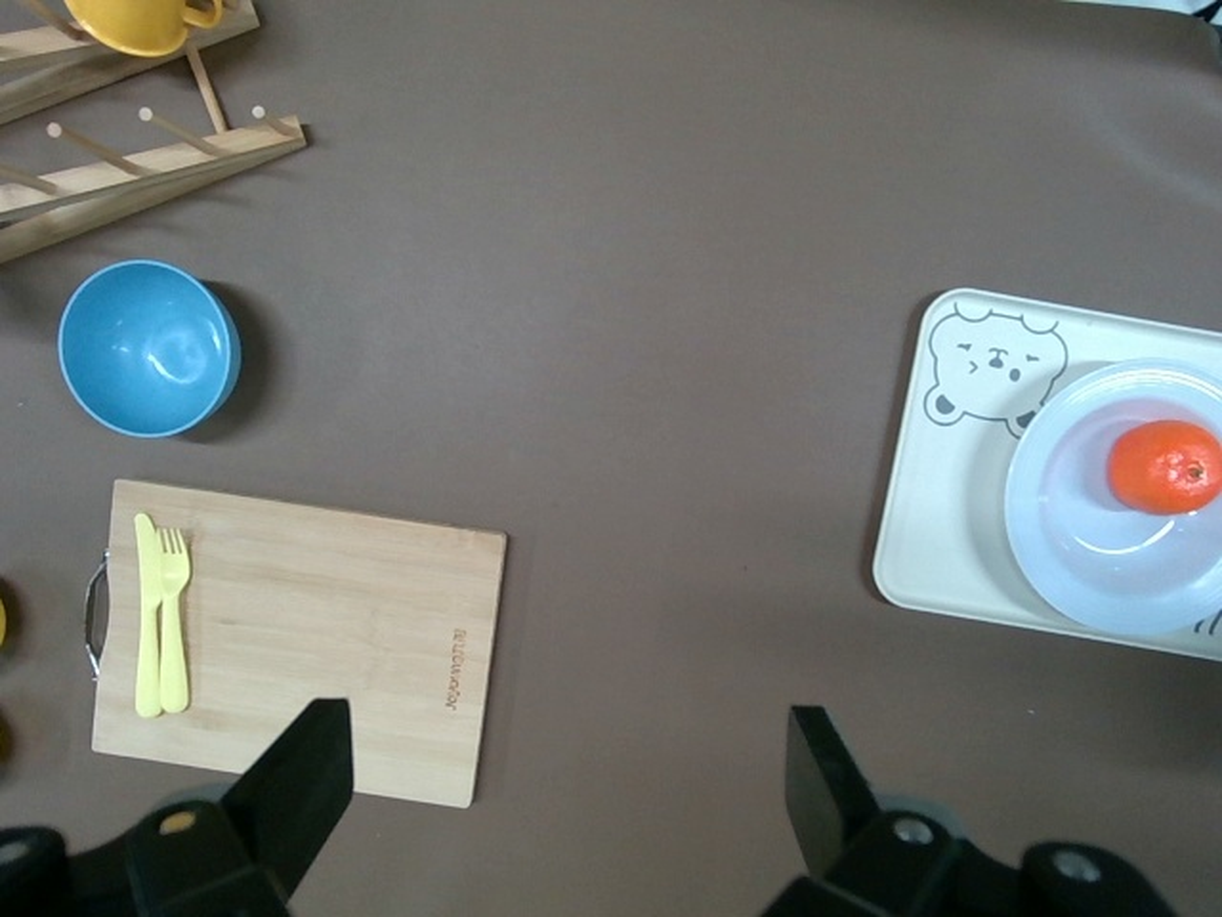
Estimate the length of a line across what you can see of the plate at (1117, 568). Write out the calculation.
Real size ≈ 21.9 cm
Edges: (1113, 365), (1113, 631)
Size in pixels = 631 − 365 = 266 px
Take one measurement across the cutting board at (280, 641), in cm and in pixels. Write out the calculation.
Real size ≈ 32.7 cm
Edges: (108, 617), (488, 671)
Size in pixels = √((488 − 108)² + (671 − 617)²) = 384 px
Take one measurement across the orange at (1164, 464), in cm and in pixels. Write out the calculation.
Real size ≈ 7.1 cm
Edges: (1164, 421), (1164, 512)
Size in pixels = 512 − 421 = 91 px
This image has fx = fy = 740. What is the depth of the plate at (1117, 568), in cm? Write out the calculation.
Depth = focal length × real size / size in pixels = 740 × 21.9 / 266 = 60.9 cm
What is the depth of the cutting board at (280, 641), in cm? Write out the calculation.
Depth = focal length × real size / size in pixels = 740 × 32.7 / 384 = 63.0 cm
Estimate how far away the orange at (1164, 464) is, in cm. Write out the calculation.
Depth = focal length × real size / size in pixels = 740 × 7.1 / 91 = 57.7 cm
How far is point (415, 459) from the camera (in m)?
0.618
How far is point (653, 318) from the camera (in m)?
0.608
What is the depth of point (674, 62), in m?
0.592
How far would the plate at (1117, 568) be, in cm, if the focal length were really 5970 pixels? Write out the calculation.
Depth = focal length × real size / size in pixels = 5970 × 21.9 / 266 = 491.5 cm
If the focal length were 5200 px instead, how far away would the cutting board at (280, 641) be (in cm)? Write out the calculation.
Depth = focal length × real size / size in pixels = 5200 × 32.7 / 384 = 442.8 cm
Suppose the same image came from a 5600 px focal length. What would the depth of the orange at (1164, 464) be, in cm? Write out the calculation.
Depth = focal length × real size / size in pixels = 5600 × 7.1 / 91 = 436.9 cm
